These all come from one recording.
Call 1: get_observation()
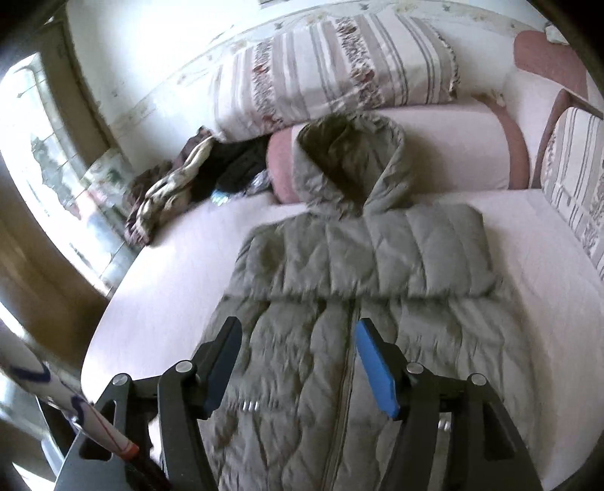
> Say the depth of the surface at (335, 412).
23.4cm
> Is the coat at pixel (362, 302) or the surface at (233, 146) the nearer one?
the coat at pixel (362, 302)
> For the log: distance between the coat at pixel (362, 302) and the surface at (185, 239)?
58.9cm
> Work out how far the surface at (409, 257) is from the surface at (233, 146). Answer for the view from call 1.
70.5cm
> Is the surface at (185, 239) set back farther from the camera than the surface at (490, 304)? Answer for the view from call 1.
yes
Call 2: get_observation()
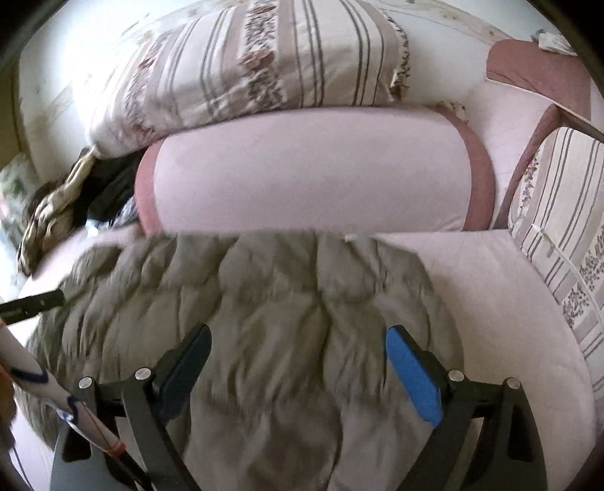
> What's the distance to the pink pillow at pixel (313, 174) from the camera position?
37.2cm
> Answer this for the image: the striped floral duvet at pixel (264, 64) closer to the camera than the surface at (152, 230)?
yes
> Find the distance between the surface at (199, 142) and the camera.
37.8cm
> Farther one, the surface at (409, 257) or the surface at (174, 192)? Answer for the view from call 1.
the surface at (174, 192)
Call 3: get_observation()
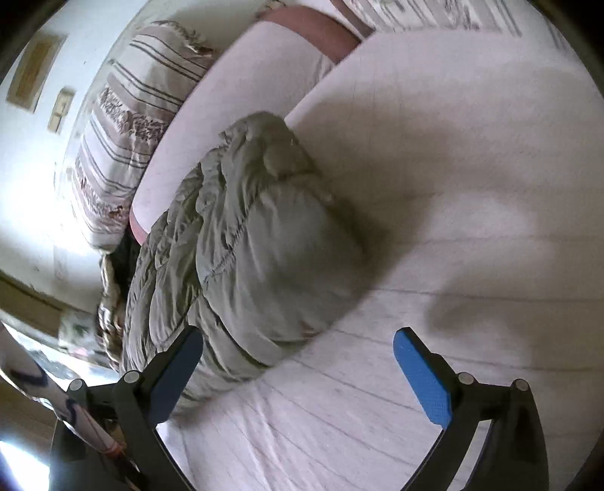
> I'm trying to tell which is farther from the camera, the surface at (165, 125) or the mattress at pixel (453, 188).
the surface at (165, 125)
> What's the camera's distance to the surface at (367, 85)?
25.8cm
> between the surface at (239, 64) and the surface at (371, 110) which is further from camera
the surface at (239, 64)
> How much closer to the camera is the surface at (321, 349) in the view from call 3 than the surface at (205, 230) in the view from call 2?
24.4cm
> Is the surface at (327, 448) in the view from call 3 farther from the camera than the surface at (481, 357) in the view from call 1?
no
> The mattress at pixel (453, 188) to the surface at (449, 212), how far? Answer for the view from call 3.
2.1cm
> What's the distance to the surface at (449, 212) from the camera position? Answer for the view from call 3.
13.6cm
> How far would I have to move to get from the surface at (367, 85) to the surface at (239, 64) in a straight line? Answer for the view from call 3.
30.7cm
